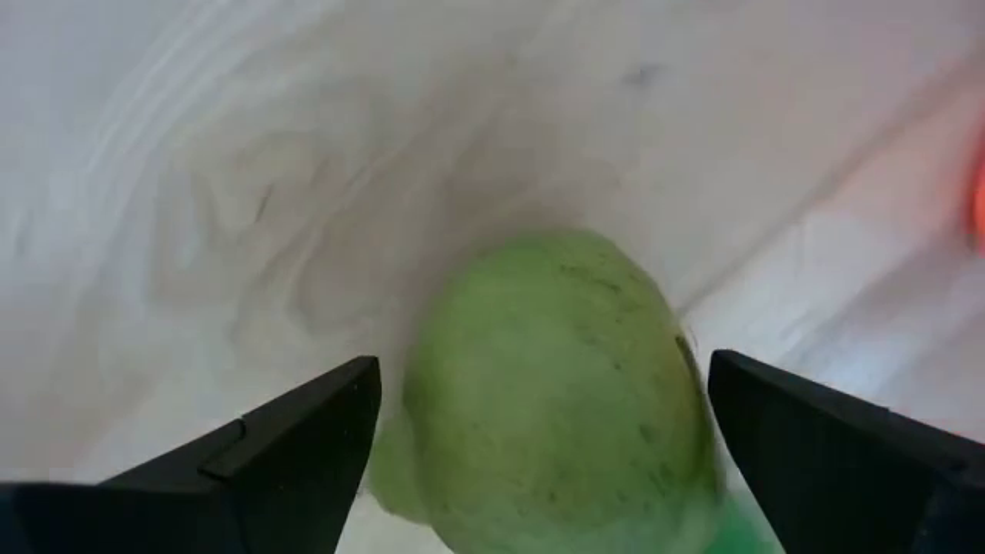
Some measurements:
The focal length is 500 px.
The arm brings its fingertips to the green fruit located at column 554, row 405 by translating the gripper 1 mm to the right, 0 mm down and 14 mm back.
